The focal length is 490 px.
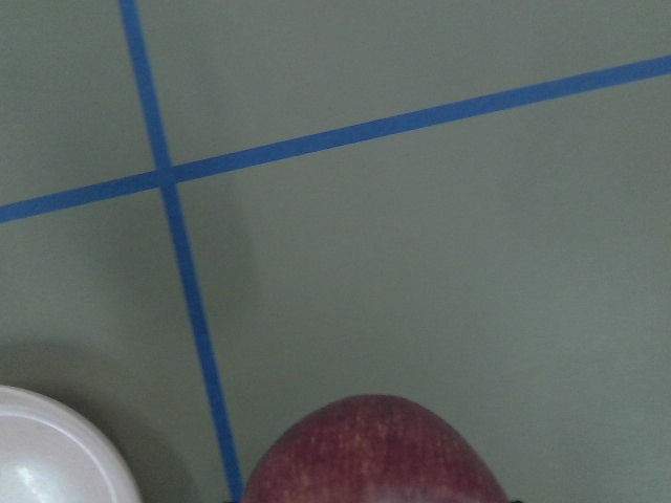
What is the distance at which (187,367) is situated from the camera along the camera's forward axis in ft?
1.00

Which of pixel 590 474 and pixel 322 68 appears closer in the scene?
pixel 322 68

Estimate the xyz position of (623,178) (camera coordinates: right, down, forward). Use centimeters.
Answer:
(16.9, -4.4, 28.5)

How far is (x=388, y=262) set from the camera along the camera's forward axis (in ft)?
0.97

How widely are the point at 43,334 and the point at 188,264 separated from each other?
0.339 feet

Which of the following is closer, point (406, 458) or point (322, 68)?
point (406, 458)

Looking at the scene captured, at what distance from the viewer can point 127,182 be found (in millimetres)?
292

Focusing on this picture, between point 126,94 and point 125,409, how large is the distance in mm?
193

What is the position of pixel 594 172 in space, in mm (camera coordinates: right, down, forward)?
(152, -48, 284)

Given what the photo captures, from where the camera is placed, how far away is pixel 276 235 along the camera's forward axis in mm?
294

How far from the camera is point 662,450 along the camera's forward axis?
0.31m

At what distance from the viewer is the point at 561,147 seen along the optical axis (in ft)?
0.93

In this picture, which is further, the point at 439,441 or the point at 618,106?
the point at 618,106

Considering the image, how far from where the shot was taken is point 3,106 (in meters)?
0.29

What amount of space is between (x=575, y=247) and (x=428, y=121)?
0.12 metres

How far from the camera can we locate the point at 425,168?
28.6 cm

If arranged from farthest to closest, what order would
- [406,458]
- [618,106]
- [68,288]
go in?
[68,288]
[618,106]
[406,458]

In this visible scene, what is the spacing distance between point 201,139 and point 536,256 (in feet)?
0.69

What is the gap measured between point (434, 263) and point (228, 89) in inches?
6.27

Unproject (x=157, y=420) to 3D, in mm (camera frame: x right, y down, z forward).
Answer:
(-113, 106, 308)

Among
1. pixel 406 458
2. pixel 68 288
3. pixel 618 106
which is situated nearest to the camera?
pixel 406 458

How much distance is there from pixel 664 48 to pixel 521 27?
0.270ft

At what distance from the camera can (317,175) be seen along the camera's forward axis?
288 mm
